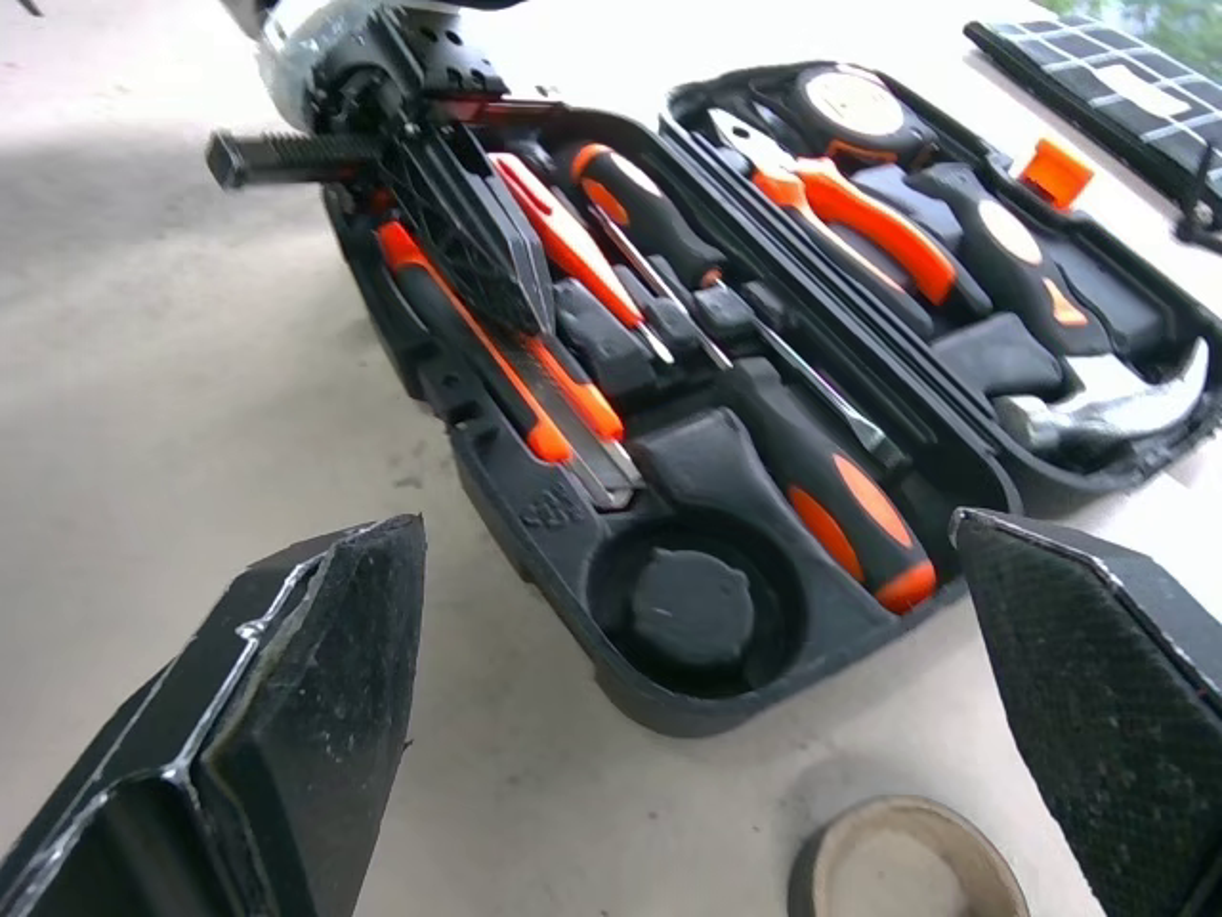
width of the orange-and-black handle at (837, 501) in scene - 2.4 cm
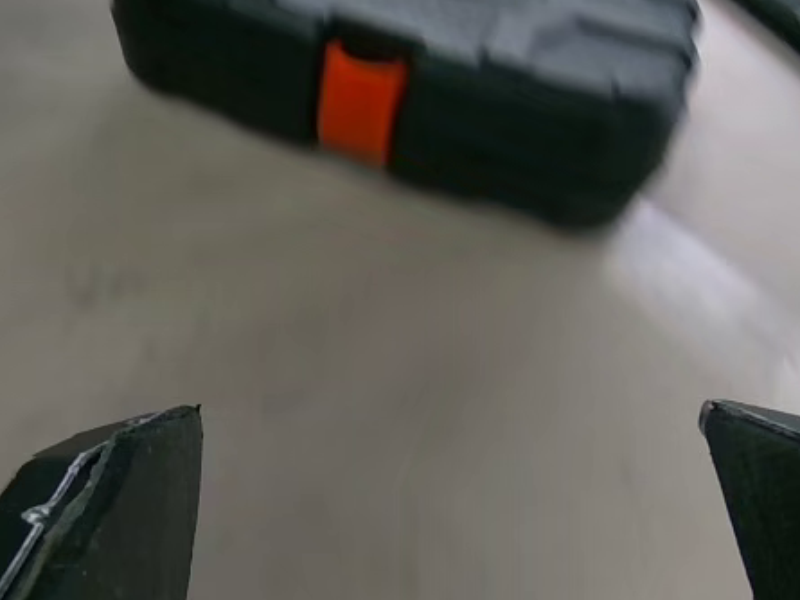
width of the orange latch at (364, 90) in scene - 2.9 cm
